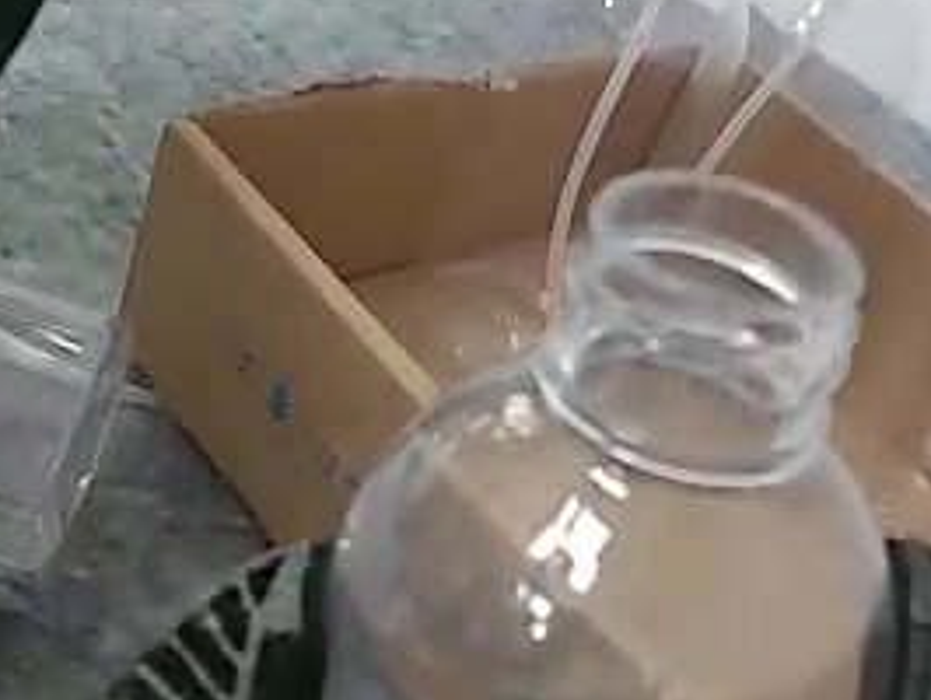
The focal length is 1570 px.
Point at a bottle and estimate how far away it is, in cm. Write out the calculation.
Position in the image: (610, 572)
Edge pixels: (337, 608), (858, 695)
Size in pixels = √((858 − 337)² + (695 − 608)²) = 528 px
Actual size ≈ 4.1 cm
Depth = focal length × actual size ÷ size in pixels = 1570 × 4.1 ÷ 528 = 12.2 cm
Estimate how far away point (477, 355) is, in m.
0.335
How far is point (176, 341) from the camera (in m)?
0.282
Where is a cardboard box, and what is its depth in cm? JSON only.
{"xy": [393, 232], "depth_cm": 33.8}
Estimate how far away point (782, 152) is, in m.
0.343
